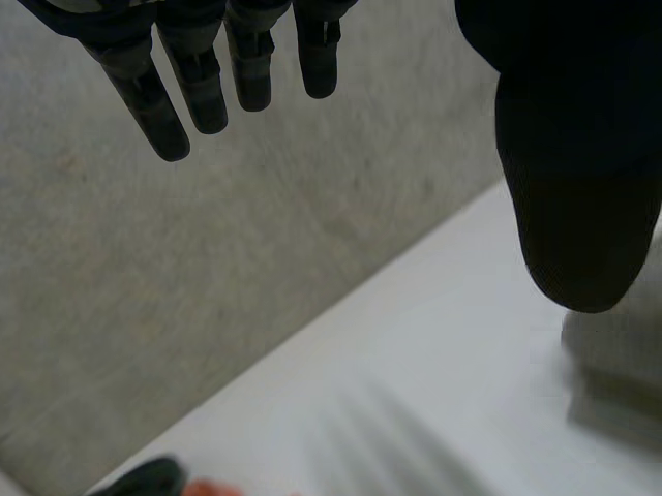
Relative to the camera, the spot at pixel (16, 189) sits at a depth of 21.5 inches.
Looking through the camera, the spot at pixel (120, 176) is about 22.9 inches away.
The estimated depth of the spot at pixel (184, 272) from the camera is 24.4 inches.
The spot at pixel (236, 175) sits 24.9 inches from the camera.
